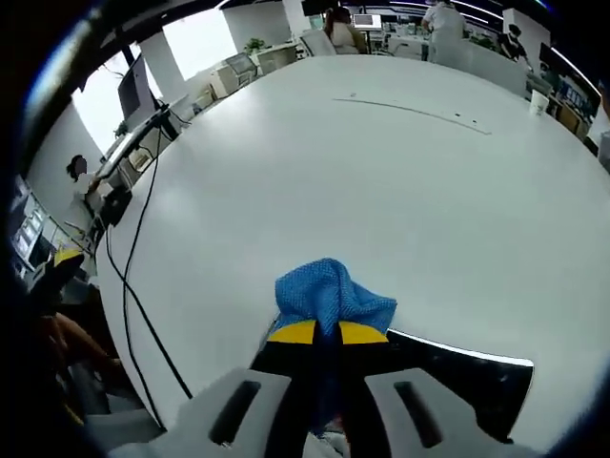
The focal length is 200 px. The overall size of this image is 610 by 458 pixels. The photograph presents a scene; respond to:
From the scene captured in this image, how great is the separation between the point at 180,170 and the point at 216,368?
0.353 meters

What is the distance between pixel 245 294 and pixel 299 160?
0.546 feet

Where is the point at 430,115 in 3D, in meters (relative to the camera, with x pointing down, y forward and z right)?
(-0.195, 0.257, 0.192)

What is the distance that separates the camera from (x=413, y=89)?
0.329 meters

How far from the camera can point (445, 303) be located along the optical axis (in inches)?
4.74

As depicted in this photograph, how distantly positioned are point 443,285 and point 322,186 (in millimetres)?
149

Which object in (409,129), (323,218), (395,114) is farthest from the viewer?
(395,114)

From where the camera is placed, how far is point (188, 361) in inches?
5.10

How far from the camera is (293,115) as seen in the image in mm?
318

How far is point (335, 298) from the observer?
0.359ft

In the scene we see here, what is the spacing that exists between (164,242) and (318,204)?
215mm

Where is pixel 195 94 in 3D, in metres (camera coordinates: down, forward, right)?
(-2.849, 2.883, -2.511)

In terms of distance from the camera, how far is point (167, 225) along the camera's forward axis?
0.233 m

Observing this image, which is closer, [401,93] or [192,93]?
[401,93]

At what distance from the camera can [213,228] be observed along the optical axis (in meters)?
0.206

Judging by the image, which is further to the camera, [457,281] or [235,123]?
[235,123]

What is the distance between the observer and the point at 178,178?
0.297 metres

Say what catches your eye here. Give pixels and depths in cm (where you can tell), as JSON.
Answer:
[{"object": "blue cloth", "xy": [329, 295], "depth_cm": 11.1}, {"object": "mirror", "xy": [457, 382]}]
